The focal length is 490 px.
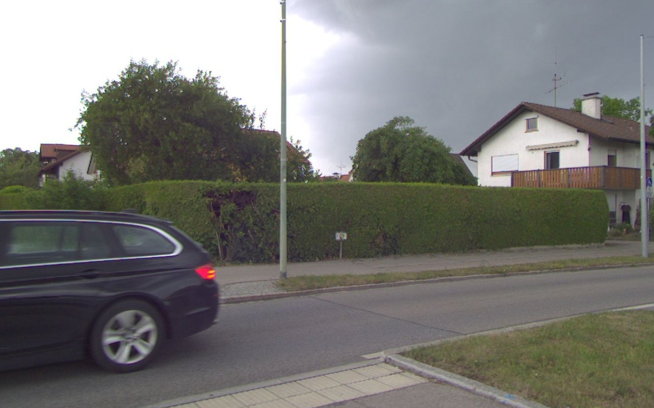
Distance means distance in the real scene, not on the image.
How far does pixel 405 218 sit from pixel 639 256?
7274 mm

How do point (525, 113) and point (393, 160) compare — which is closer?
point (393, 160)

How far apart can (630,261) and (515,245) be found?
3506 mm

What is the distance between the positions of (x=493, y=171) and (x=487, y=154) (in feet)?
4.41

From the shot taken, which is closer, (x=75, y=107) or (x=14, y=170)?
(x=75, y=107)

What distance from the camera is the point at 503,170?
1429 inches

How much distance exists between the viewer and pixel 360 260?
1248 cm

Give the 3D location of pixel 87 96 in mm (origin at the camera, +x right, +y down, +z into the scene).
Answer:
(-7873, -3405, 15276)

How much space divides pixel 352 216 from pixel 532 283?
16.5 ft

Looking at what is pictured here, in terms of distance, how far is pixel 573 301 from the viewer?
804 centimetres

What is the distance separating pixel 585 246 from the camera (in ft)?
61.9

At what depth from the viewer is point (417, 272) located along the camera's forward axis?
10776mm

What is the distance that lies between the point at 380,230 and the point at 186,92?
809 cm

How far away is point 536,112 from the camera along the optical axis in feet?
112

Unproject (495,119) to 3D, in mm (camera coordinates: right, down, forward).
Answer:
(11816, -5777, 35797)

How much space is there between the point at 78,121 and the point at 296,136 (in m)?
7.82

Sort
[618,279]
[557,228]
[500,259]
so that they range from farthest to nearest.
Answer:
1. [557,228]
2. [500,259]
3. [618,279]

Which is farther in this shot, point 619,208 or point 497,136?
point 497,136

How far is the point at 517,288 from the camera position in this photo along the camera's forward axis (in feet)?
30.9

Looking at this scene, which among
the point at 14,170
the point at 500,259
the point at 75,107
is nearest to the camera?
the point at 500,259

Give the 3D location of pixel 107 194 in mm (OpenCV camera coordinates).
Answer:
(-6397, -255, 13651)

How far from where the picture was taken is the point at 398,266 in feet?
37.4

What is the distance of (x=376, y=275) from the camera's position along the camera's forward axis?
10.1 metres
